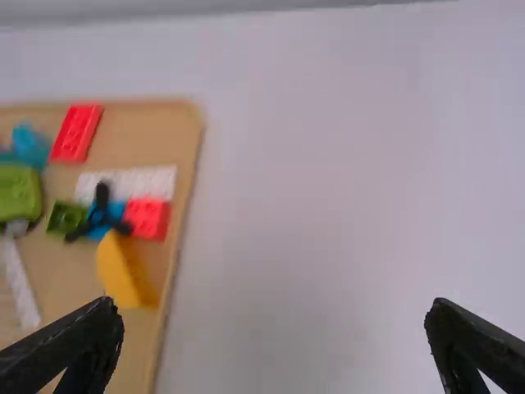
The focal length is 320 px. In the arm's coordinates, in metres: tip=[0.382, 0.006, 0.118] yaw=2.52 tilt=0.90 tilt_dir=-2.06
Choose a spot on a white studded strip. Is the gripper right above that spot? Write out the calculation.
White studded strip: at (140, 183)
Spot straight below the gripper: (304, 333)
Error right in the image ~ -0.136 m
Error up in the image ~ 0.121 m
Image right, in the arm's axes = (cos(yaw), sin(yaw)) = (cos(2.52), sin(2.52)) = (-0.813, 0.582)
Image up, in the arm's axes = (-sin(yaw), cos(yaw)) = (-0.582, -0.813)
Move = error right * image right + error up * image up = -0.136 * (-0.813, 0.582) + 0.121 * (-0.582, -0.813) = (0.040, -0.178) m
New position = tip + move = (0.382, 0.006) + (0.040, -0.178) = (0.422, -0.172) m
Distance to move = sqrt(0.040**2 + (-0.178)**2) = 0.182 m
Lined up (within 0.02 m)? 0.182 >= 0.02, so no
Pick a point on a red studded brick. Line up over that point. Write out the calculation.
Red studded brick: at (76, 134)
Spot straight below the gripper: (304, 333)
Error right in the image ~ -0.208 m
Error up in the image ~ 0.177 m
Image right, in the arm's axes = (cos(yaw), sin(yaw)) = (cos(2.52), sin(2.52)) = (-0.813, 0.582)
Image up, in the arm's axes = (-sin(yaw), cos(yaw)) = (-0.582, -0.813)
Move = error right * image right + error up * image up = -0.208 * (-0.813, 0.582) + 0.177 * (-0.582, -0.813) = (0.066, -0.265) m
New position = tip + move = (0.382, 0.006) + (0.066, -0.265) = (0.448, -0.259) m
Distance to move = sqrt(0.066**2 + (-0.265)**2) = 0.273 m
Lined up to begin with (within 0.02 m)? 0.273 >= 0.02, so no
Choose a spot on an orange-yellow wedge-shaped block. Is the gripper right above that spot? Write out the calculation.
Orange-yellow wedge-shaped block: at (127, 272)
Spot straight below the gripper: (304, 333)
Error right in the image ~ -0.122 m
Error up in the image ~ 0.039 m
Image right, in the arm's axes = (cos(yaw), sin(yaw)) = (cos(2.52), sin(2.52)) = (-0.813, 0.582)
Image up, in the arm's axes = (-sin(yaw), cos(yaw)) = (-0.582, -0.813)
Move = error right * image right + error up * image up = -0.122 * (-0.813, 0.582) + 0.039 * (-0.582, -0.813) = (0.076, -0.103) m
New position = tip + move = (0.382, 0.006) + (0.076, -0.103) = (0.458, -0.097) m
Distance to move = sqrt(0.076**2 + (-0.103)**2) = 0.128 m
Lined up (within 0.02 m)? 0.128 >= 0.02, so no
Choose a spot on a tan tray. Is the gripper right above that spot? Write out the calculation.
Tan tray: at (168, 132)
Spot straight below the gripper: (304, 333)
Error right in the image ~ -0.119 m
Error up in the image ~ 0.177 m
Image right, in the arm's axes = (cos(yaw), sin(yaw)) = (cos(2.52), sin(2.52)) = (-0.813, 0.582)
Image up, in the arm's axes = (-sin(yaw), cos(yaw)) = (-0.582, -0.813)
Move = error right * image right + error up * image up = -0.119 * (-0.813, 0.582) + 0.177 * (-0.582, -0.813) = (-0.006, -0.213) m
New position = tip + move = (0.382, 0.006) + (-0.006, -0.213) = (0.376, -0.207) m
Distance to move = sqrt((-0.006)**2 + (-0.213)**2) = 0.213 m
Lined up (within 0.02 m)? 0.213 >= 0.02, so no
